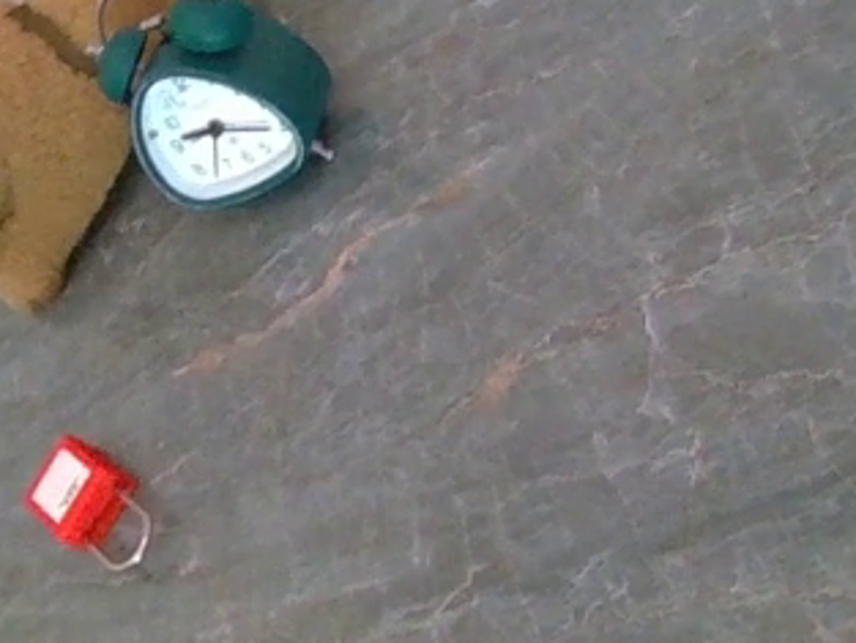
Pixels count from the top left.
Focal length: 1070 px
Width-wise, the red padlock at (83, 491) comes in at 4 centimetres.
